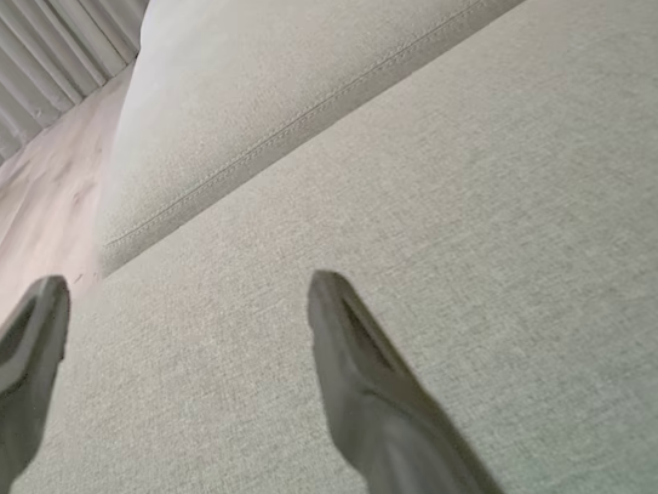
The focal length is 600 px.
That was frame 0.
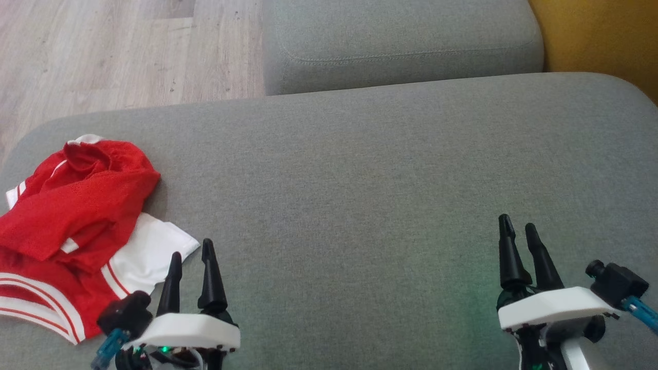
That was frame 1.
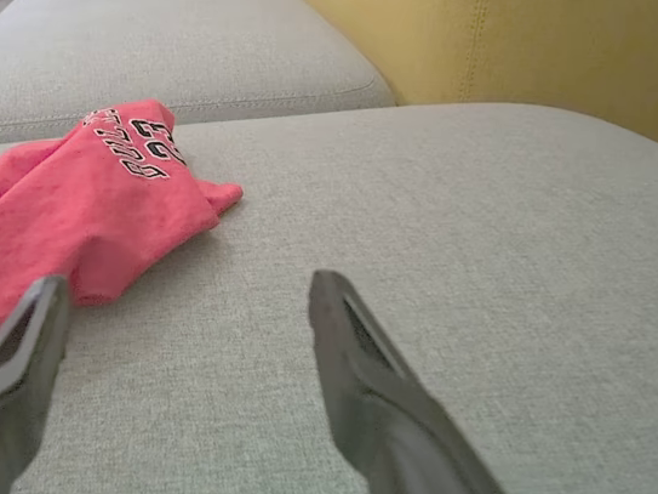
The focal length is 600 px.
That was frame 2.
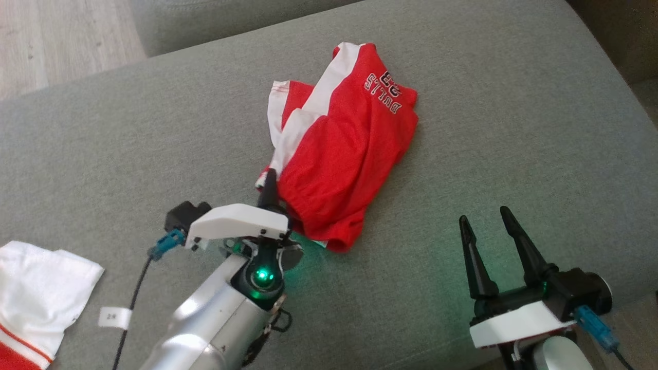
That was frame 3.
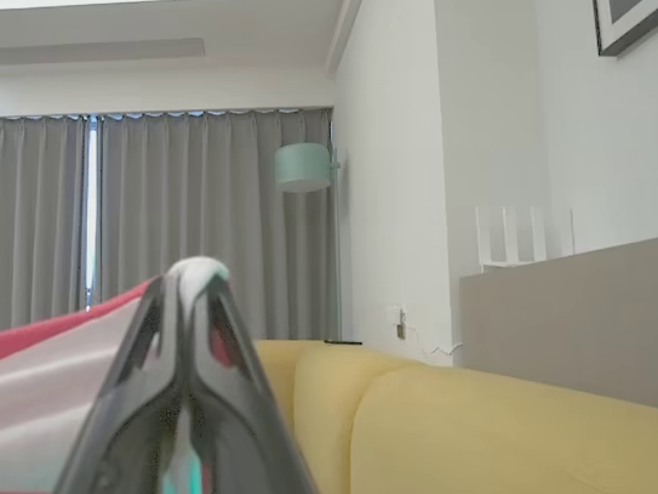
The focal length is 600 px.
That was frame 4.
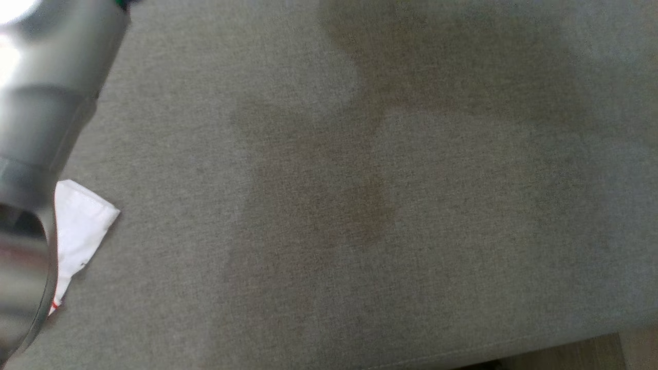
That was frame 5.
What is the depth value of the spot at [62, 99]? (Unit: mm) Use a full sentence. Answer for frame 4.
Judging by eye, the spot at [62, 99] is 3450 millimeters from the camera.

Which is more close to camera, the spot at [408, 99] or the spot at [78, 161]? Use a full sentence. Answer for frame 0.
In the depth comparison of the spot at [408, 99] and the spot at [78, 161], the closer one is the spot at [408, 99].

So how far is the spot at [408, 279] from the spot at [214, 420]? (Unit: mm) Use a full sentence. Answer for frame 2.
Between the spot at [408, 279] and the spot at [214, 420], the distance is 116 millimeters.

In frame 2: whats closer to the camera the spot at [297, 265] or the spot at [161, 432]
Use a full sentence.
Weighing the spot at [297, 265] against the spot at [161, 432] for camera distance, the nearer is the spot at [161, 432].

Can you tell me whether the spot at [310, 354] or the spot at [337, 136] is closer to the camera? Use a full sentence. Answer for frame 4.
Comparing how far the spot at [310, 354] and the spot at [337, 136] are from the camera, the nearer is the spot at [310, 354].

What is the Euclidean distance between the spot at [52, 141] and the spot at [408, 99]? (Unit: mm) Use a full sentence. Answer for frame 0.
The distance of the spot at [52, 141] from the spot at [408, 99] is about 3134 millimeters.

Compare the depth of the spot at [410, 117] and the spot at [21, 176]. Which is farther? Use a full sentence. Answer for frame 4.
Given the spot at [410, 117] and the spot at [21, 176], the farther one from the lens is the spot at [21, 176].

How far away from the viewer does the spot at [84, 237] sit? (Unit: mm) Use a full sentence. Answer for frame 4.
The camera is separated from the spot at [84, 237] by 3417 millimeters.

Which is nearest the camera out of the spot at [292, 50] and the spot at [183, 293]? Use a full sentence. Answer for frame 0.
Comparing the spot at [292, 50] and the spot at [183, 293], the smaller distance from the camera belongs to the spot at [183, 293].

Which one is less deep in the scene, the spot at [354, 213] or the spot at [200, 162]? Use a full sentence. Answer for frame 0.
Comparing how far the spot at [354, 213] and the spot at [200, 162] are from the camera, the nearer is the spot at [354, 213].

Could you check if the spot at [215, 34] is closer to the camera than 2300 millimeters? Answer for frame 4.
no

